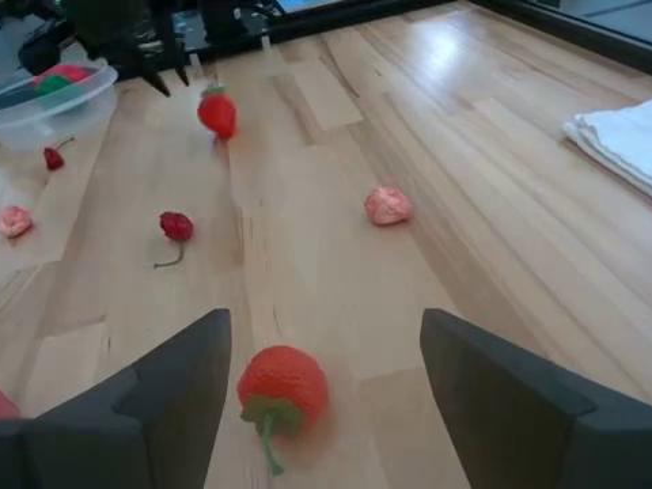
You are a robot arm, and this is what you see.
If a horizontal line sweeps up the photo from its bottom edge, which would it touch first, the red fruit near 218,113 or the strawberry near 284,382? the strawberry
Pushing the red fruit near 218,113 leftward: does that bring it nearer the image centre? no
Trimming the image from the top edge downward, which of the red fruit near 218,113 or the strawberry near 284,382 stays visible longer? the strawberry
